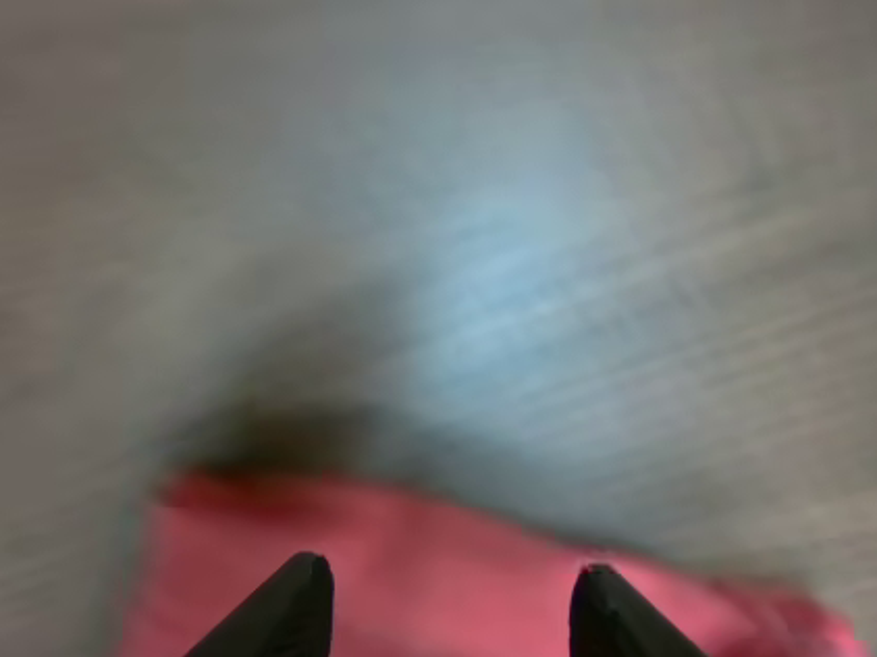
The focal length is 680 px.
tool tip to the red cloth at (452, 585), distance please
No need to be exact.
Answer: approximately 15 cm
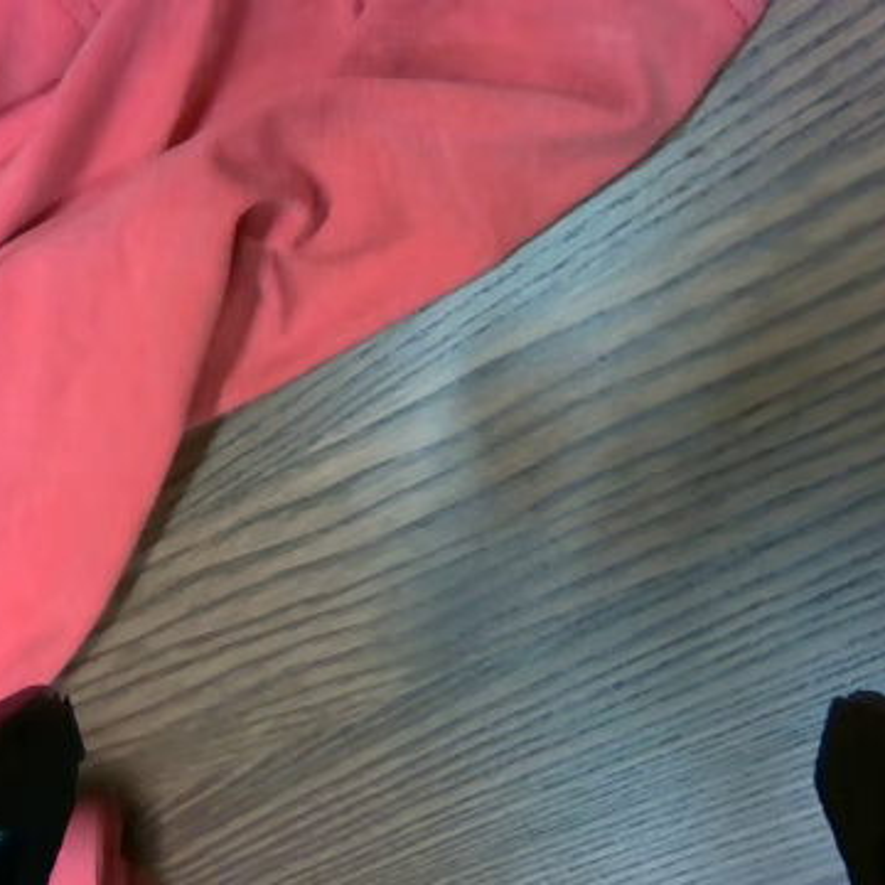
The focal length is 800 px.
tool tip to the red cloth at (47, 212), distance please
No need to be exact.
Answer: approximately 19 cm
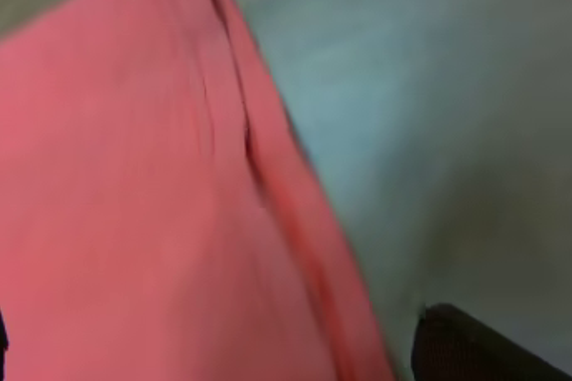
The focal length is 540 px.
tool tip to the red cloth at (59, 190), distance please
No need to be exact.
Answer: approximately 12 cm
